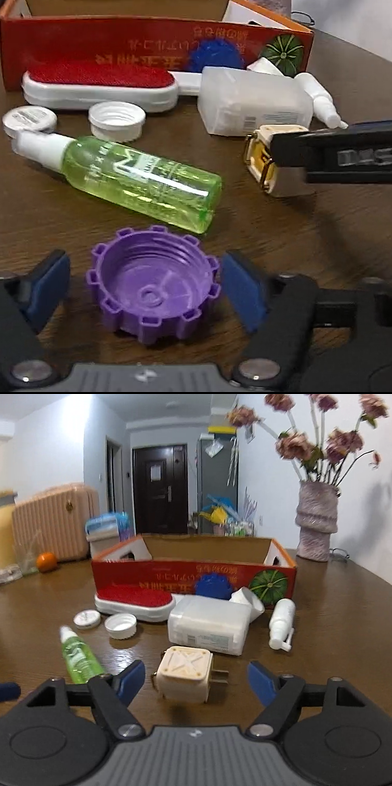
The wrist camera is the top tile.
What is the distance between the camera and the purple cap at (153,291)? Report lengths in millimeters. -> 149 millimeters.
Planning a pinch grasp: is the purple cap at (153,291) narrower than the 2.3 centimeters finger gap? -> Nope.
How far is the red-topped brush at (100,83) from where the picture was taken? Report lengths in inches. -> 11.8 inches.
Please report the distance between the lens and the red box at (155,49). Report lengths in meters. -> 0.351 meters.
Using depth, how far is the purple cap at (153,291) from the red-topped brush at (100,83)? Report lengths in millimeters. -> 193 millimeters.
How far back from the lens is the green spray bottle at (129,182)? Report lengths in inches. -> 7.7 inches.
